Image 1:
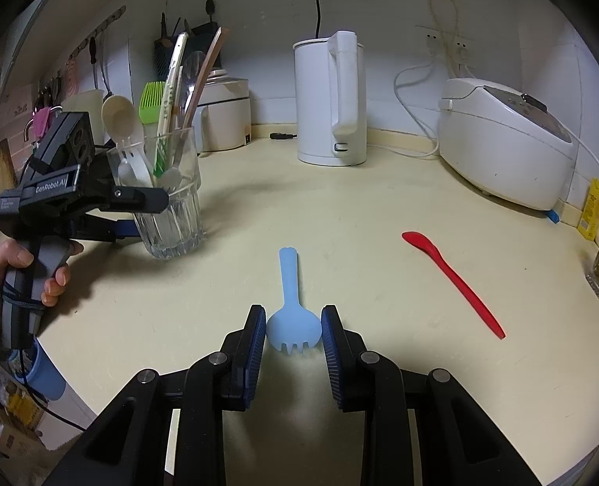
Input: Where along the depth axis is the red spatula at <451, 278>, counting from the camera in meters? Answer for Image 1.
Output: Around 0.169 meters.
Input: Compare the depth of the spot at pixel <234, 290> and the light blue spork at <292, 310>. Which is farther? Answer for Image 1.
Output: The spot at pixel <234, 290> sits farther back.
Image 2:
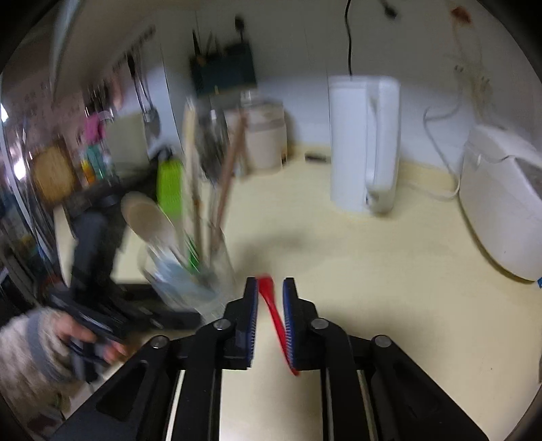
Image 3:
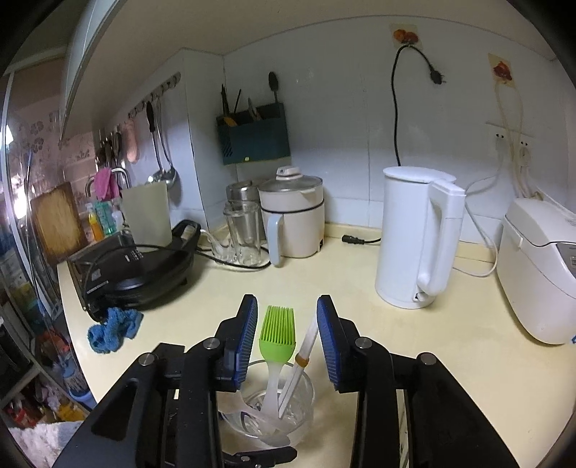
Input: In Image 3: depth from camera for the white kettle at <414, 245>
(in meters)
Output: The camera is 0.311 meters from the white kettle at <414, 245>.
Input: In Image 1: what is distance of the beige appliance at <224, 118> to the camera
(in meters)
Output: Looks like 0.516 meters.
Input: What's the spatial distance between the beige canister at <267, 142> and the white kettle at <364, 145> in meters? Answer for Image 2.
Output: Somewhere around 0.285 meters.
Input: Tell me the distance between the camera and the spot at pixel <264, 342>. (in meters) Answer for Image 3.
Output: 0.179 meters.
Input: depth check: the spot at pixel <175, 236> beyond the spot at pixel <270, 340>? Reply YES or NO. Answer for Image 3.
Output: YES
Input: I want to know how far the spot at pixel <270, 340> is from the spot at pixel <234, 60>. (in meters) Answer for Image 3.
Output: It comes to 0.819 meters.
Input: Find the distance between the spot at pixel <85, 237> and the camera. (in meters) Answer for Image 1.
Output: I'd estimate 0.183 meters.
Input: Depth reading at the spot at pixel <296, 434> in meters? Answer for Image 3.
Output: The camera is 0.159 meters from the spot at pixel <296, 434>.
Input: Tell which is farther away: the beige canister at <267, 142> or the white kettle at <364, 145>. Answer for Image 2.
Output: the beige canister
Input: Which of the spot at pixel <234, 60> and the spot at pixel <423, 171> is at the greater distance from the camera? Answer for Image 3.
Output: Looks like the spot at pixel <234, 60>.
